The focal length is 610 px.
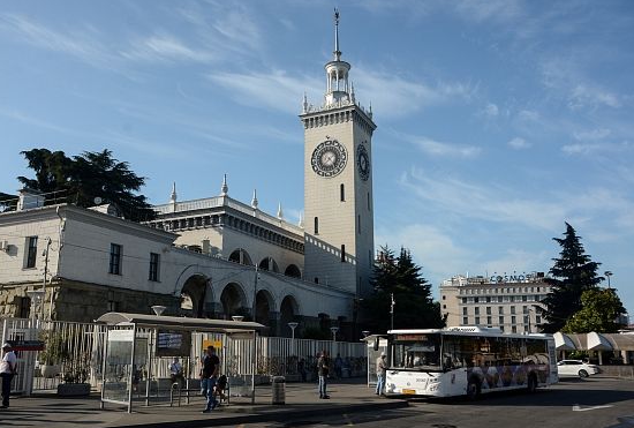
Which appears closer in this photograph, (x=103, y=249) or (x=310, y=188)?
(x=103, y=249)

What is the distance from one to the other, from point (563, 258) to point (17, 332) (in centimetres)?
6033

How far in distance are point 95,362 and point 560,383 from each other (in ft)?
87.4

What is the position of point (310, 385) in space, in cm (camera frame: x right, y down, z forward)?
(-31, 832, 2976)

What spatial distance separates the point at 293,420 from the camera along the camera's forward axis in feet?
50.4

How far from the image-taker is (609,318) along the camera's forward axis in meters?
53.6

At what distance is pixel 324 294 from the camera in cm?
5453

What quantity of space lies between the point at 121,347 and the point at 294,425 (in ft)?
17.2

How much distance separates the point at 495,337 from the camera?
2356 centimetres

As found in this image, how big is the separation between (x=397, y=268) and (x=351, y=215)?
6711 millimetres

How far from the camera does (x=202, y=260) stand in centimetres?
3864

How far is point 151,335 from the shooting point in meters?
17.1

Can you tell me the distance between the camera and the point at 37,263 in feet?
96.8

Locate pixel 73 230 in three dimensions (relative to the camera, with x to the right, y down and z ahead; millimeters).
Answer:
(-11797, 782, 29481)

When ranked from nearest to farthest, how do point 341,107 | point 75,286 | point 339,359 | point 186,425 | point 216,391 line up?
1. point 186,425
2. point 216,391
3. point 75,286
4. point 339,359
5. point 341,107

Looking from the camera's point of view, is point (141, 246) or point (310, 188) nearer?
point (141, 246)

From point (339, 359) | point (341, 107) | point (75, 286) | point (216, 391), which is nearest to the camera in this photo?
point (216, 391)

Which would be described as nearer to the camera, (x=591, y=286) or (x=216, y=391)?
(x=216, y=391)

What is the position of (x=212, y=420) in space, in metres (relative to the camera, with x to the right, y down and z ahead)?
(-2.43, 4.81, 14.29)

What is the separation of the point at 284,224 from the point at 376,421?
45.0m

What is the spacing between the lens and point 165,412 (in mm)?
15569

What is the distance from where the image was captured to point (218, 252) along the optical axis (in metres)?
46.8

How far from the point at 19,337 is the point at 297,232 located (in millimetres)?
43107
